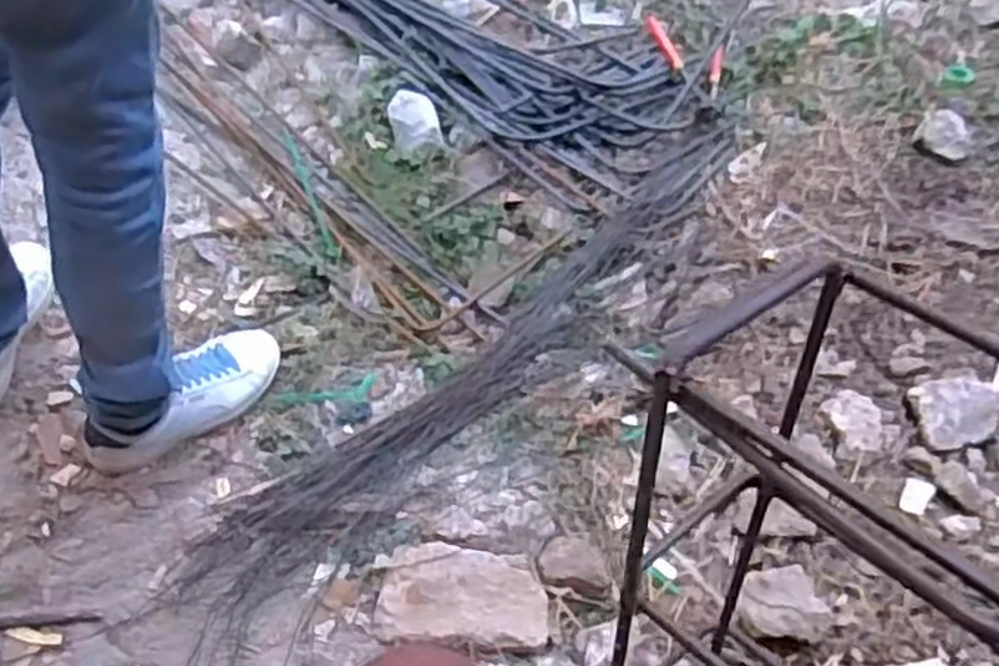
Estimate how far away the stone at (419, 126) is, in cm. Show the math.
Edges: (402, 88), (422, 155)
True span ≈ 10.2 cm
Span in the image = sqrt((422 - 402)^2 + (155 - 88)^2) = 70 px
Focal length ≈ 920 px
Depth = focal length * true span / span in the image = 920 * 10.2 / 70 = 134.1 cm
